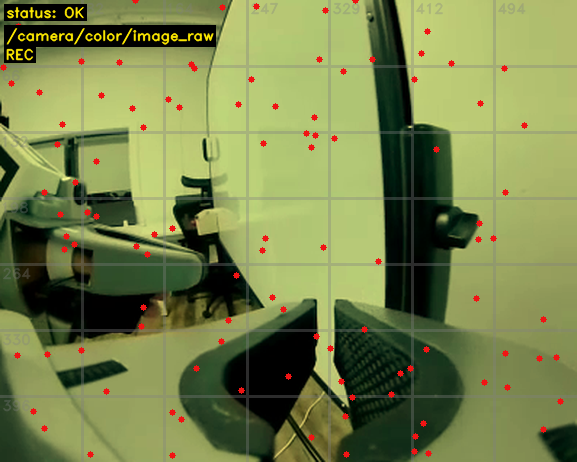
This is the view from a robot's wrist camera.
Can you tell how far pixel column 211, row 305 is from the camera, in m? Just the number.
2.10

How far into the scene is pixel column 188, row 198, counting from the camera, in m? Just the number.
2.20

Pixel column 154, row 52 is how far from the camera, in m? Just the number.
1.80

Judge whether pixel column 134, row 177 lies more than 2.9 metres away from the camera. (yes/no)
no

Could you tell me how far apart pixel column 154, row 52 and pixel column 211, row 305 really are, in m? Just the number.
2.73

